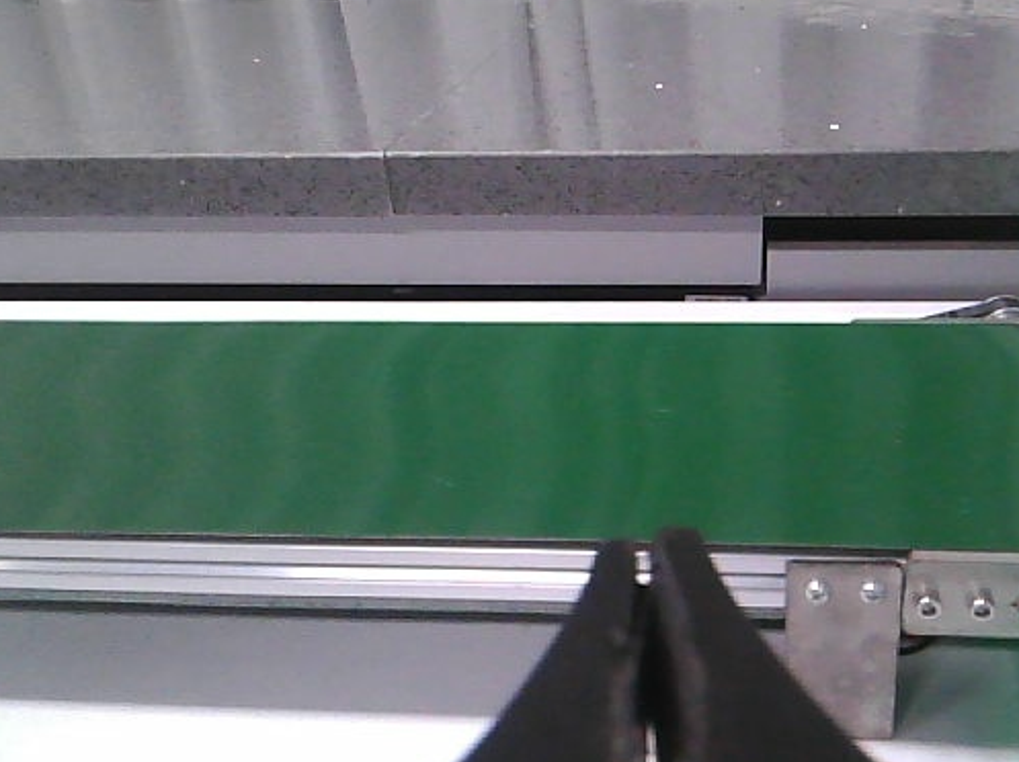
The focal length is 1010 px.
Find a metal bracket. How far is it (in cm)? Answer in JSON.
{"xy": [843, 605], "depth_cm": 29.8}
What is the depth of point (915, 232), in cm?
60.5
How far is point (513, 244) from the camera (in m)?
0.62
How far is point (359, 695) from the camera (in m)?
0.34
